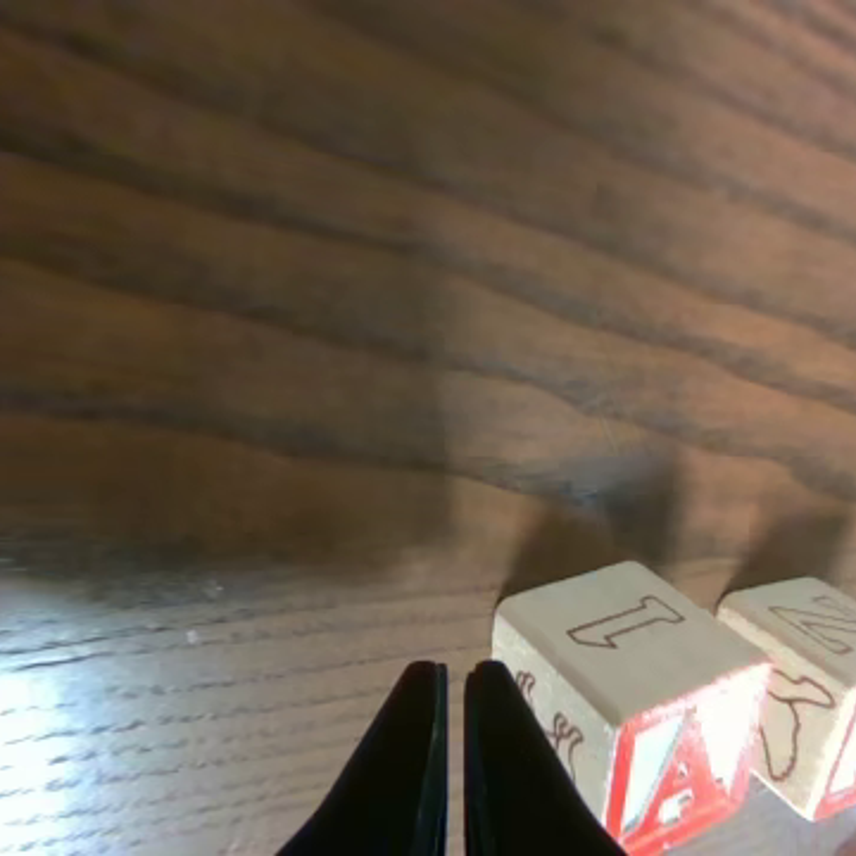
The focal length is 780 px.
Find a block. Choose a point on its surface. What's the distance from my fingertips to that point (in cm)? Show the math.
Where the fingertips would meet: at (443, 702), depth ~ 9.5 cm
Block: at (643, 681), depth ~ 10.4 cm
Ahead = object depth - fingertip depth = 10.4 - 9.5 = 0.9 cm
Right of the fingertips ~ 2.7 cm
Down from the fingertips ~ 0.0 cm
Straight-line distance = sqrt(ahead**2 + right**2 + down**2) = sqrt(0.9**2 + 2.7**2 + 0.0**2) = 2.8 cm
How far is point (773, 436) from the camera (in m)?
0.143
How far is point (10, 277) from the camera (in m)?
0.074
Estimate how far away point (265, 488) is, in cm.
9.6
